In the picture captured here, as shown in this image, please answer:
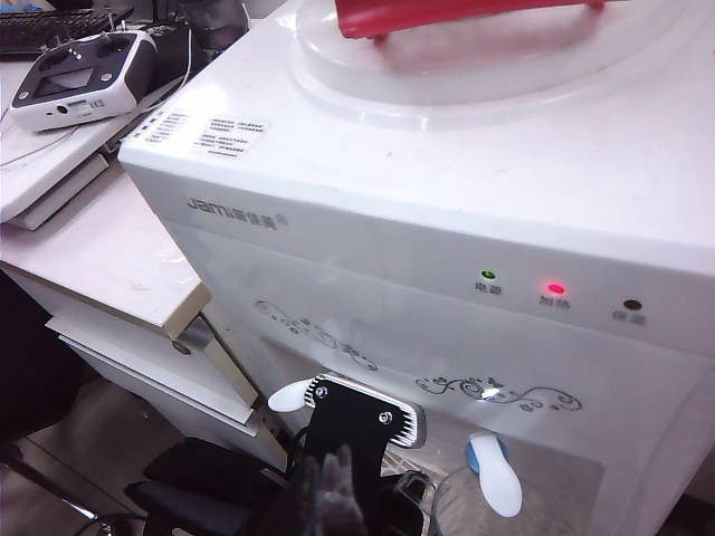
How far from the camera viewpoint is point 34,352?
0.911 metres

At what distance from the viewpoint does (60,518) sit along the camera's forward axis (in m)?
1.134

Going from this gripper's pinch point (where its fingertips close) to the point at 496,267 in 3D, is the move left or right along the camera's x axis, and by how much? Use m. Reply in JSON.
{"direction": "right", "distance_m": 0.057}

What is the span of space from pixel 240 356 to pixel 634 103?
0.471 meters

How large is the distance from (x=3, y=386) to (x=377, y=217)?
96.8cm

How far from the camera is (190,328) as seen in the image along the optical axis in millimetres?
506

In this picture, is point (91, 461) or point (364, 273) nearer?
point (364, 273)

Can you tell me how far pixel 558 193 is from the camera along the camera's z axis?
0.570ft

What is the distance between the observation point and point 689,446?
0.211m

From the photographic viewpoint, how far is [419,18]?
0.592 ft

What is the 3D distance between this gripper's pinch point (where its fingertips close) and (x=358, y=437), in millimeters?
194

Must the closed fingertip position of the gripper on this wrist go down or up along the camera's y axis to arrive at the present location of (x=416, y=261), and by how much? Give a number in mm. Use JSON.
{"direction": "up", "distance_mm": 39}

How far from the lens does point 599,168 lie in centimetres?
17.6

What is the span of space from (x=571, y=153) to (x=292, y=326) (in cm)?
19.1

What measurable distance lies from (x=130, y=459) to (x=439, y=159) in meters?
1.301

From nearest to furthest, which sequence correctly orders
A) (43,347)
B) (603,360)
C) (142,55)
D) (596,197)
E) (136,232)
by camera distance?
(596,197), (603,360), (136,232), (142,55), (43,347)

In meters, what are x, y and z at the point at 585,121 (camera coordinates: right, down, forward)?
(0.084, -0.055, 0.193)

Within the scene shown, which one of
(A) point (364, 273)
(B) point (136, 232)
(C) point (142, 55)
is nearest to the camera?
(A) point (364, 273)

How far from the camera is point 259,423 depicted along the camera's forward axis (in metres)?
0.628

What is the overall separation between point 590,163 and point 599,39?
0.058m

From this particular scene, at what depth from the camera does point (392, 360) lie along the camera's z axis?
0.274 meters

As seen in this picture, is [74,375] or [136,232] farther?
[74,375]

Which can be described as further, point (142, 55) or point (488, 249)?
point (142, 55)

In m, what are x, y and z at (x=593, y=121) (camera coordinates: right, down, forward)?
(0.086, -0.055, 0.192)

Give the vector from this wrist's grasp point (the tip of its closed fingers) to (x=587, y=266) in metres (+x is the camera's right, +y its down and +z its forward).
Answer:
(0.081, -0.037, 0.069)

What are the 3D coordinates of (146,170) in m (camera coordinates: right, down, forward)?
(-0.110, -0.049, 0.260)

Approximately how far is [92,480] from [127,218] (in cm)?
92.3
